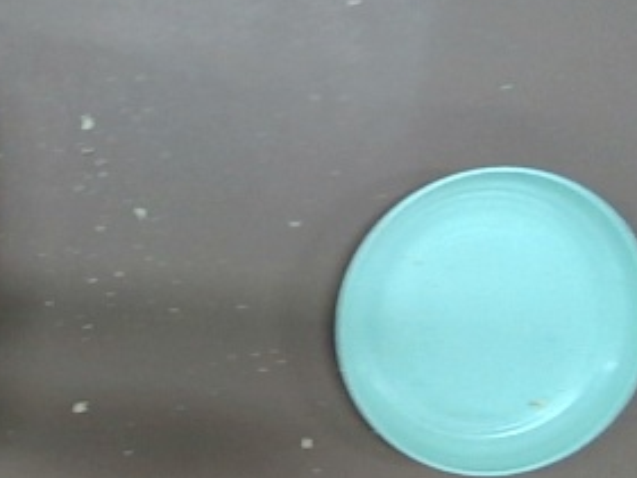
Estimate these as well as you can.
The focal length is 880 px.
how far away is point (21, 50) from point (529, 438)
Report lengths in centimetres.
roughly 40.7 centimetres
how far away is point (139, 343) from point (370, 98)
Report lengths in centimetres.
roughly 21.3 centimetres
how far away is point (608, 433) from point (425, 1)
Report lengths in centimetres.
roughly 30.8 centimetres
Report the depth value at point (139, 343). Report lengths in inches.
roughly 22.0 inches
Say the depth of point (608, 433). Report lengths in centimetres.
roughly 60.9 centimetres
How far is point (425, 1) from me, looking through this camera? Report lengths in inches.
roughly 21.9 inches
